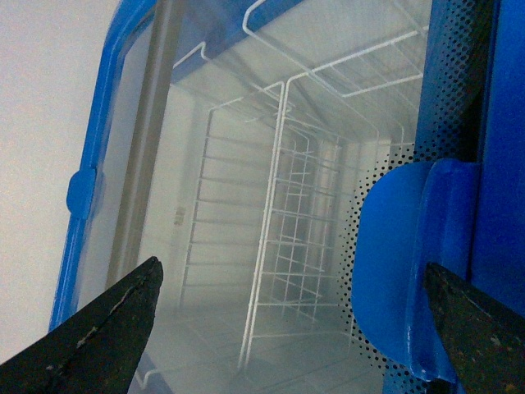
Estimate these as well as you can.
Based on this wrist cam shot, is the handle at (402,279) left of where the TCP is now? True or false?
False.

